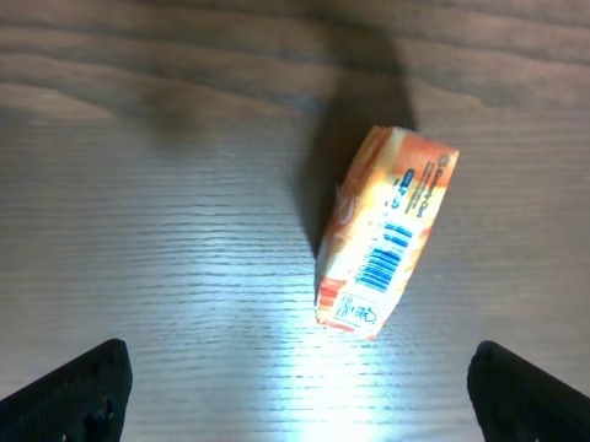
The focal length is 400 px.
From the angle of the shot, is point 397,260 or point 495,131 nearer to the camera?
point 397,260

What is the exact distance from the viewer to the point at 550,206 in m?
0.20

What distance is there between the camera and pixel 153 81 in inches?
6.46

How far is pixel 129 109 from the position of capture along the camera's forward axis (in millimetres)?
167

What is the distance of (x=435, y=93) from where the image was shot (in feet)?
0.57

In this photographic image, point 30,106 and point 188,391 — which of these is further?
point 188,391

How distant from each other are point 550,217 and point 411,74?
0.10m

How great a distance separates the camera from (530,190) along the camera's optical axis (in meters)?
0.19

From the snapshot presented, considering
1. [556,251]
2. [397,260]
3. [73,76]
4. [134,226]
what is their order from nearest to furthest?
1. [397,260]
2. [73,76]
3. [134,226]
4. [556,251]

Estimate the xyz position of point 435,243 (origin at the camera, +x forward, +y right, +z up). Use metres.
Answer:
(0.196, 0.069, -0.011)

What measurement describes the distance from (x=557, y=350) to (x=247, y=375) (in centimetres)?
17.3

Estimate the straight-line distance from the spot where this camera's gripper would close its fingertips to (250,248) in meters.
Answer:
0.10

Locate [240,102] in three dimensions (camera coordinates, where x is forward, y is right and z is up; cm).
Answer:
(16.9, -2.3, 5.0)

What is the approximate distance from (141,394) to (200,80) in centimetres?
16.0

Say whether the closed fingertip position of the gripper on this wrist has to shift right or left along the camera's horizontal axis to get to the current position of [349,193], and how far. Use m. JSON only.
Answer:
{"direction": "right", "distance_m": 0.021}

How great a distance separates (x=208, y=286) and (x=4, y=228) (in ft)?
0.31

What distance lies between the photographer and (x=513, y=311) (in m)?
0.21

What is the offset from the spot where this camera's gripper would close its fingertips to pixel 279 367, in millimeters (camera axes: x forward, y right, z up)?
(114, -8, -43)

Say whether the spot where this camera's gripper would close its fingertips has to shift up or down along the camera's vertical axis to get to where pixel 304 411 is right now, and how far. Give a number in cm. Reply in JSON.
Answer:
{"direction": "down", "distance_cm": 7.2}

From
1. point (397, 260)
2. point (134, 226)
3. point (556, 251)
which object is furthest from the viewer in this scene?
point (556, 251)

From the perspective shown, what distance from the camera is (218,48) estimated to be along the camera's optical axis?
16.2 cm

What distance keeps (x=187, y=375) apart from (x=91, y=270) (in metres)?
0.07

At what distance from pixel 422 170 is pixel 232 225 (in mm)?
90

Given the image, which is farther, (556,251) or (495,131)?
(556,251)

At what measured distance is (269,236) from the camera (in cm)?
18.8

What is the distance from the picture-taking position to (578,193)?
0.20 metres

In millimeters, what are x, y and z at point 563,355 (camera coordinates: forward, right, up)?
(223, 152, -76)
